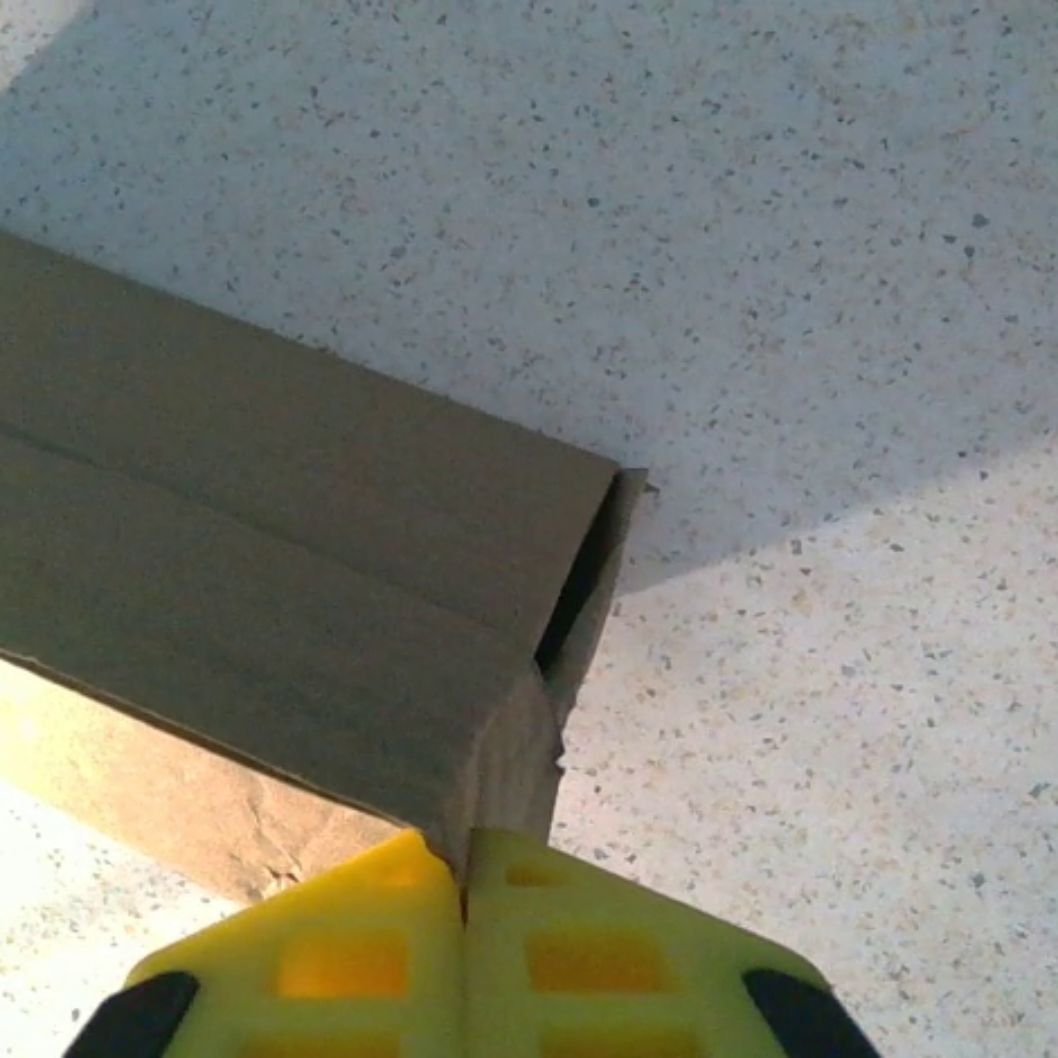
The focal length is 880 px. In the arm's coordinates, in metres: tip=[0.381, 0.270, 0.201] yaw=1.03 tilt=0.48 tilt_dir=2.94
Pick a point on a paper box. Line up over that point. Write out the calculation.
Paper box: at (181, 586)
Spot straight below the gripper: (565, 653)
Error right in the picture ≈ -0.052 m
Error up in the picture ≈ 0.030 m
Picture right, in the arm's axes = (cos(yaw), sin(yaw)) = (cos(1.03), sin(1.03)) = (0.515, 0.857)
Picture up, in the arm's axes = (-sin(yaw), cos(yaw)) = (-0.857, 0.515)
Move = error right × picture right + error up × picture up = -0.052 × (0.515, 0.857) + 0.030 × (-0.857, 0.515) = (-0.052, -0.029) m
Target = tip + move = (0.381, 0.270) + (-0.052, -0.029) = (0.329, 0.241) m
Distance to move = √((-0.052)² + (-0.029)²) = 0.060 m
Lined up before the move (within 0.02 m)? 0.060 ≥ 0.02, so no
